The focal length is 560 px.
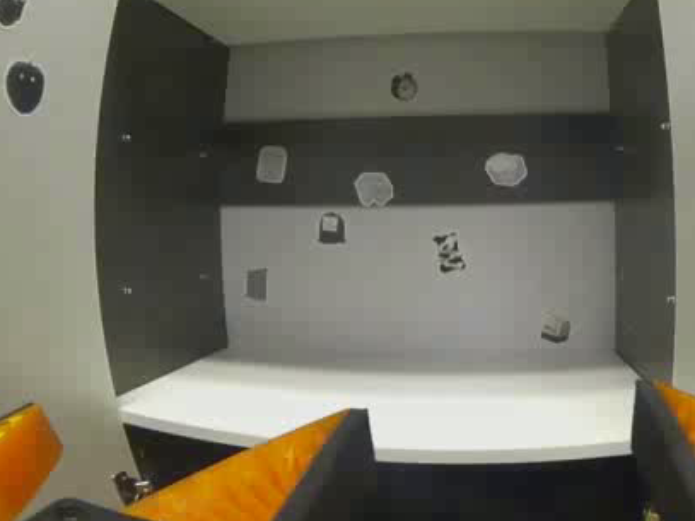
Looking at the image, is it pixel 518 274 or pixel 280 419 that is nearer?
pixel 280 419

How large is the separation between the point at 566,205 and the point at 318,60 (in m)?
0.407

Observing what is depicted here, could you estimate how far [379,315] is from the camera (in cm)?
74.8

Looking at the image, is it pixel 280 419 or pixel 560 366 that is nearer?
pixel 280 419

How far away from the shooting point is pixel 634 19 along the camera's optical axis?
1.558ft

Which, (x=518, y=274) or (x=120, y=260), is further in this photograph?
(x=518, y=274)

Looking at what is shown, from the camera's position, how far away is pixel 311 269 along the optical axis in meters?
0.755

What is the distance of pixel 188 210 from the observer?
2.185ft

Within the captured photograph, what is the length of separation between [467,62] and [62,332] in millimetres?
600

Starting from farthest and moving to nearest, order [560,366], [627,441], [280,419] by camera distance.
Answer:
[560,366], [280,419], [627,441]

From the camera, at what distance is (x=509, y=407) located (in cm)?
52.3

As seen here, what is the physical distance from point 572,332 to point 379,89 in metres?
0.460

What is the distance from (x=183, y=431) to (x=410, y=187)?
0.446 m

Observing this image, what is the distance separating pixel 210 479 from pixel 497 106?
0.662 meters

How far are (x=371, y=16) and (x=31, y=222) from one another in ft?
1.474

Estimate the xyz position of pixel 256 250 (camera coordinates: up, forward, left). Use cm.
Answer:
(1.3, 76.6, 12.8)

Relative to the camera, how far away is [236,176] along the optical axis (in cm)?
75.4

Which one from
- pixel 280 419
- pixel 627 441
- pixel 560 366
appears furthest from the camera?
pixel 560 366

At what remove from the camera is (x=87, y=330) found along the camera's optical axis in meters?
0.455

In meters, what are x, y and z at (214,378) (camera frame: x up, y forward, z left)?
(-0.161, 0.633, 0.164)

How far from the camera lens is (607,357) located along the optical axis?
662 mm

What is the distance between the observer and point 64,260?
1.391 feet

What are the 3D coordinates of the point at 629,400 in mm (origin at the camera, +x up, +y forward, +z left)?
(-174, 491, -274)
